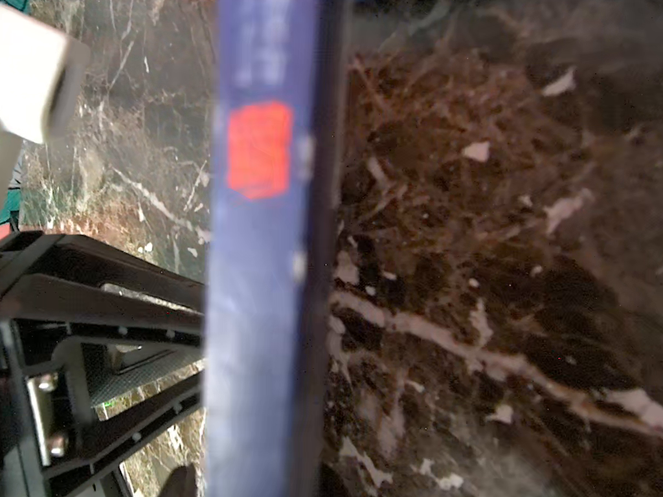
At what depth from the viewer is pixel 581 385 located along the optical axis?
10.5 centimetres

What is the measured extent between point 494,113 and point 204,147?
0.126 metres

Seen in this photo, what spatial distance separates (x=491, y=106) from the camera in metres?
0.113

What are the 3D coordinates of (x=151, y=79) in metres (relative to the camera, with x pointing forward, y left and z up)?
(0.223, 0.099, 0.087)

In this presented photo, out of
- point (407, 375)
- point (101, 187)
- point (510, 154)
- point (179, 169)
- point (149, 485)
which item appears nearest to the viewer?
point (510, 154)

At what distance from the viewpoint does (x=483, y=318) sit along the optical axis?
117 mm

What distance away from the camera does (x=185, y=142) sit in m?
0.203

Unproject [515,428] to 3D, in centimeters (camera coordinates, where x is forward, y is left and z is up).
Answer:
(11.5, -4.2, -4.0)

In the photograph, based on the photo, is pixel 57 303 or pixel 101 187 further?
pixel 101 187

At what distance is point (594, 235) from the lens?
10.2 cm

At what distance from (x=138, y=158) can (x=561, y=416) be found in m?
0.226

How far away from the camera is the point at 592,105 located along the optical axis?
100 mm

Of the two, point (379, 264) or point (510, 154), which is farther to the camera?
point (379, 264)

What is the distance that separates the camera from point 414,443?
0.133 meters

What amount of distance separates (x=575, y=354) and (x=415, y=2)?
0.090 meters

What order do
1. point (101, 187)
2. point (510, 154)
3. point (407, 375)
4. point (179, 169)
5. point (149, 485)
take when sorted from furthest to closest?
point (101, 187), point (149, 485), point (179, 169), point (407, 375), point (510, 154)

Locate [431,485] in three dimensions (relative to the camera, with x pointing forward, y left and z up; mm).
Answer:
(130, -26, -61)

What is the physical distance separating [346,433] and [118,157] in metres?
0.212

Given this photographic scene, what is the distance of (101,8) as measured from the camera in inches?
10.36

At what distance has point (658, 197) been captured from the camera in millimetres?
95

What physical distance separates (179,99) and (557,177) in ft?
0.547

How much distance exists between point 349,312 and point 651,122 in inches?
3.33

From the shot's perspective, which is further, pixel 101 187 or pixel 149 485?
pixel 101 187
